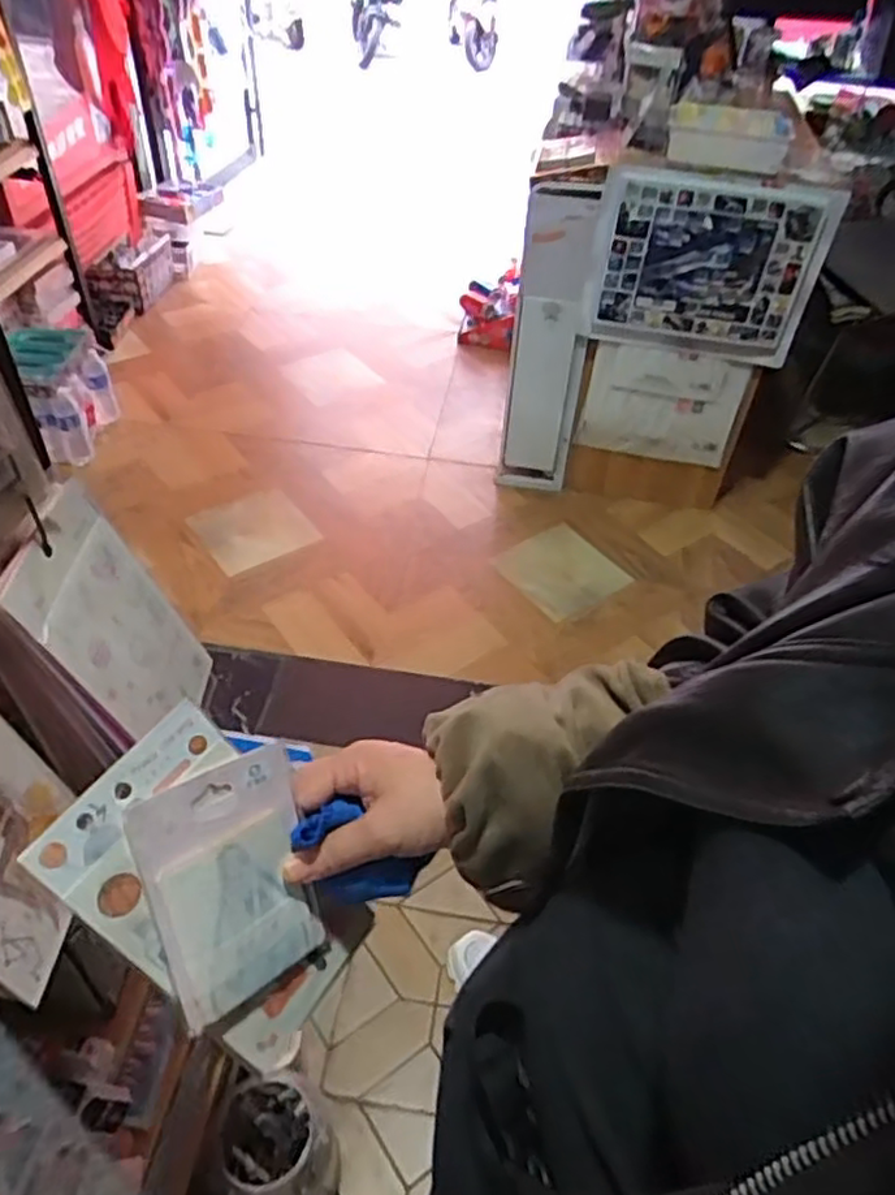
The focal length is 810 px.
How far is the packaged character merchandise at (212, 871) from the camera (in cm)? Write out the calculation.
Opposite edges: (198, 774), (266, 993)
True size ≈ 11.8 cm
Apparent size = √((266 − 198)² + (993 − 774)²) = 229 px
Depth = focal length × true size ÷ apparent size = 810 × 11.8 ÷ 229 = 41.7 cm
